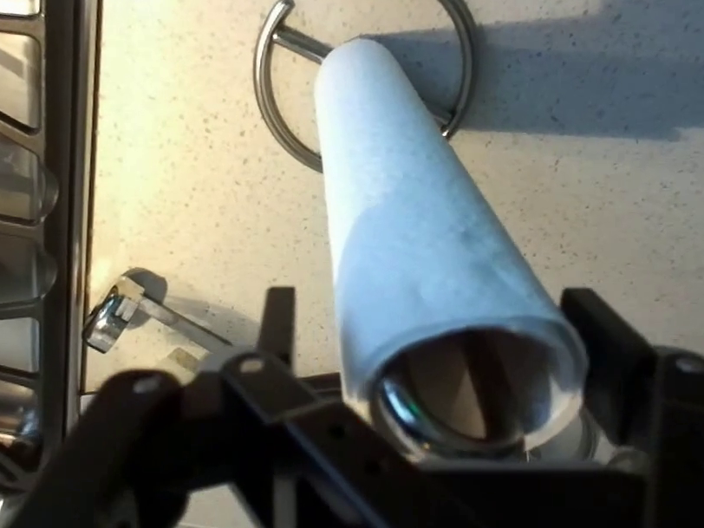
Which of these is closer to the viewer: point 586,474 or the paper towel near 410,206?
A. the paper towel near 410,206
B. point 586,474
B
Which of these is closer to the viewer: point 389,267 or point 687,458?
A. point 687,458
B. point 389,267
A
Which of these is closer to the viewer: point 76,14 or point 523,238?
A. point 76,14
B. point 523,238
A
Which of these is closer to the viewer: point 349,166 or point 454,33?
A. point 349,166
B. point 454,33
A
